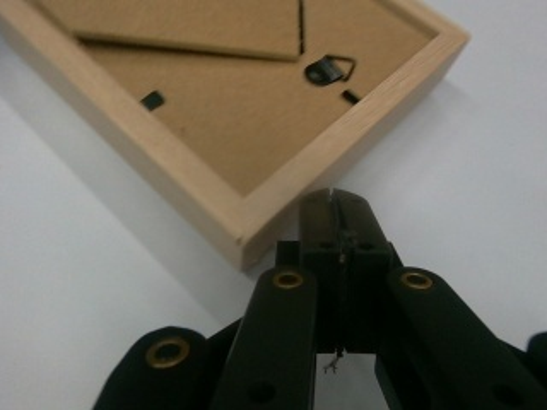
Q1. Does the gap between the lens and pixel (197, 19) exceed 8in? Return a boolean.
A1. false

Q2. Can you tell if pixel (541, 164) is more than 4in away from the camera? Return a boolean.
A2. true

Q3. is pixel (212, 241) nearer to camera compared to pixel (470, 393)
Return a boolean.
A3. false

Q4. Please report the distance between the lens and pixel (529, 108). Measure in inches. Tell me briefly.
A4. From the lens, pixel (529, 108) is about 6.5in away.

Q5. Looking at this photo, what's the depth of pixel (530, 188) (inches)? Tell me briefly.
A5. In camera coordinates, pixel (530, 188) has a depth of 5.7in.

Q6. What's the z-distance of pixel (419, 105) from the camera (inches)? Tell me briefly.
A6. Pixel (419, 105) lies at roughly 6.3in from the camera.

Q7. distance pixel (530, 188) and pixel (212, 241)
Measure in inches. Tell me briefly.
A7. distance from pixel (530, 188) to pixel (212, 241) is roughly 5.0in

